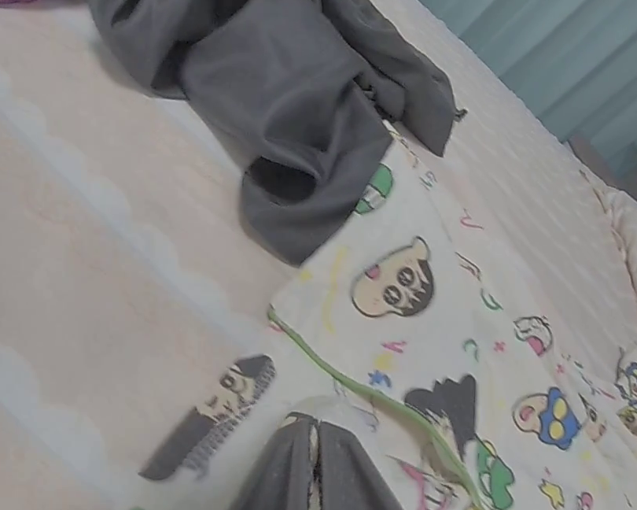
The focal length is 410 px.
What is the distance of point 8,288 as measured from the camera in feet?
0.39

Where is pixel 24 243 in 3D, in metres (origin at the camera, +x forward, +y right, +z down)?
(0.130, -0.109, -0.003)

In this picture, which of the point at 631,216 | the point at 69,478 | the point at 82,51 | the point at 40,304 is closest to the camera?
the point at 69,478

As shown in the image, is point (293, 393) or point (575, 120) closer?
point (293, 393)

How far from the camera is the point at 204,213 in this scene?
187 millimetres

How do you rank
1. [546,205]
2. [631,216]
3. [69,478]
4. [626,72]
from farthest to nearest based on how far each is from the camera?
[626,72] → [631,216] → [546,205] → [69,478]

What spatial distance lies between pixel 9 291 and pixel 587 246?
0.72m

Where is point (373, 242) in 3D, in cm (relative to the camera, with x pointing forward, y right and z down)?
(20.0, 2.7, -0.6)

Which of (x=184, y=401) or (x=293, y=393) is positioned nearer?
(x=184, y=401)

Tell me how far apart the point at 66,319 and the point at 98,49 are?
0.530 feet

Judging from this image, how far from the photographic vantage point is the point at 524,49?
1.20 m

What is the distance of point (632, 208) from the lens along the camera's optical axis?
2.566 ft

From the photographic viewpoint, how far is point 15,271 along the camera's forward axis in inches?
4.88

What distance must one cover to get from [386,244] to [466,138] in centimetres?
35.0

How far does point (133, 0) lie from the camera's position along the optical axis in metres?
0.17

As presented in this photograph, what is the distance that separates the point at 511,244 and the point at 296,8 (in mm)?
291

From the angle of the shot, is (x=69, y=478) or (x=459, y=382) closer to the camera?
(x=69, y=478)

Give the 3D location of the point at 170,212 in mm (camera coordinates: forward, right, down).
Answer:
(176, -67, -19)

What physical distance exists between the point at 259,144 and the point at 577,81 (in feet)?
4.85

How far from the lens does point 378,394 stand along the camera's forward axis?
17.6cm

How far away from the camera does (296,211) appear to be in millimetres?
186

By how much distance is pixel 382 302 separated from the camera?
0.669 feet

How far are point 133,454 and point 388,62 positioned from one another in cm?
29.7
